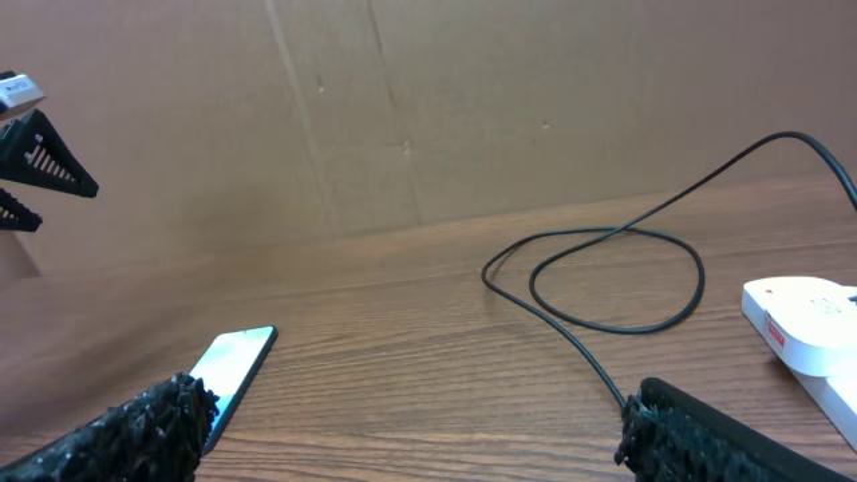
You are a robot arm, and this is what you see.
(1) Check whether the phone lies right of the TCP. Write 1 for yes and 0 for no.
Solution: 0
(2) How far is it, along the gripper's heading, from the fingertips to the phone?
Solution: About 0.269 m.
